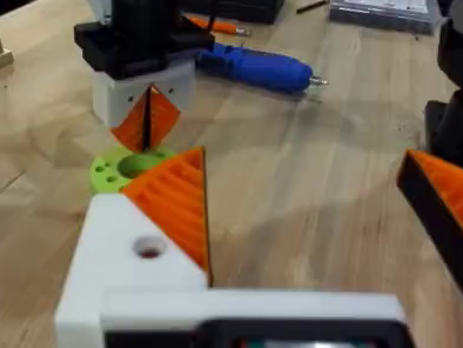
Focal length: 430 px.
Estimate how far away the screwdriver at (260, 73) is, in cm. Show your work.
Real span ≈ 4.3 cm
Edge pixels: (258, 85), (266, 54)
Span in the image = √((266 − 258)² + (85 − 54)²) = 32 px
Distance = focal length × real span ÷ span in the image = 430 × 4.3 ÷ 32 = 57.8 cm
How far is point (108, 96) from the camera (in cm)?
35.0
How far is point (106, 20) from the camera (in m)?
0.35
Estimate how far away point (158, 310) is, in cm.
10.1
